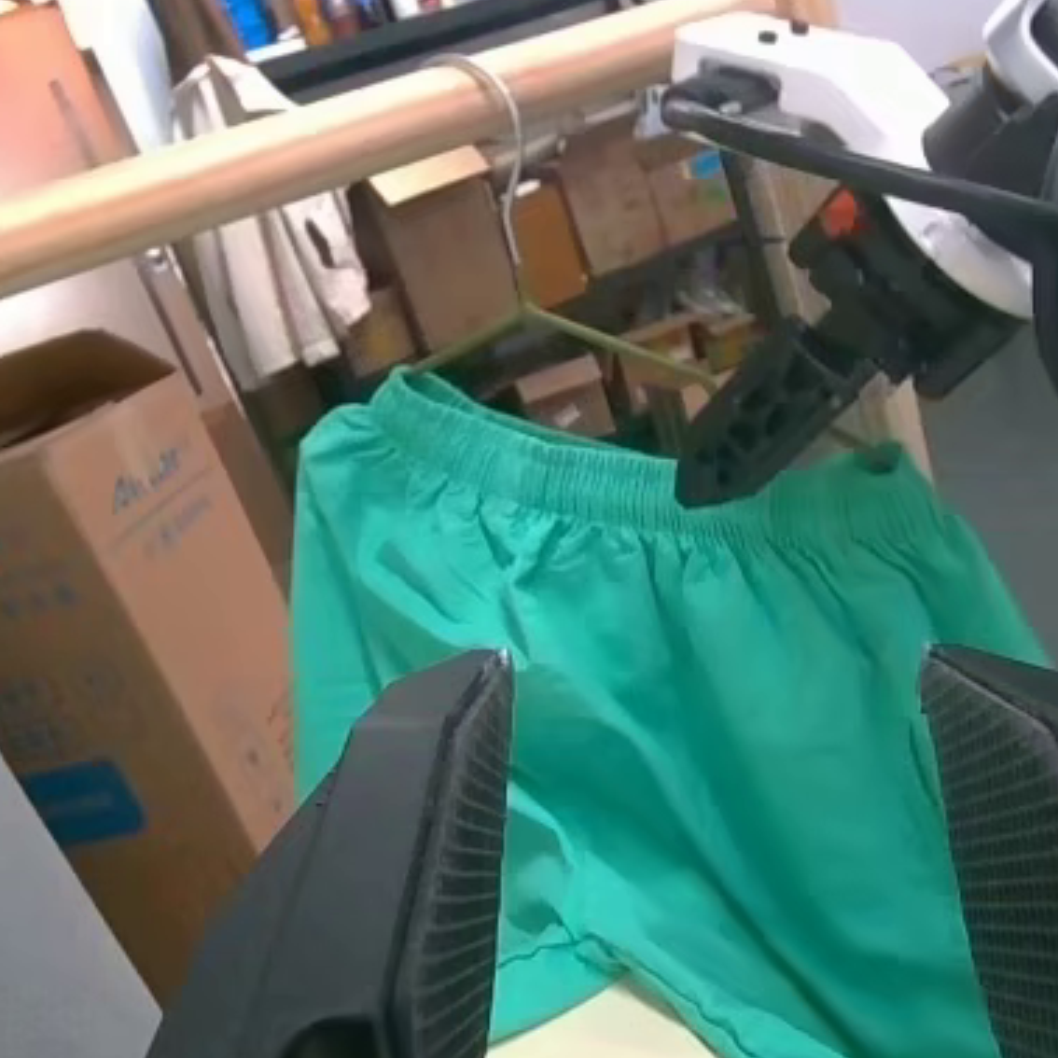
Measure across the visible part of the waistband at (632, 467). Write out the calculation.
True size ≈ 20.3 cm
Edge pixels: (378, 429), (935, 513)
Apparent size = √((935 - 378)² + (513 - 429)²) = 563 px
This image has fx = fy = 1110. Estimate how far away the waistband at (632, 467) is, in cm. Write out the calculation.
Distance from the camera = focal length · true size / apparent size = 1110 · 20.3 / 563 = 40.0 cm
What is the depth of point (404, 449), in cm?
41.1
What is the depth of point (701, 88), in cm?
27.9
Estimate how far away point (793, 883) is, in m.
0.373
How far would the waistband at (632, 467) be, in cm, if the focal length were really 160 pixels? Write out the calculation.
Distance from the camera = focal length · true size / apparent size = 160 · 20.3 / 563 = 5.8 cm
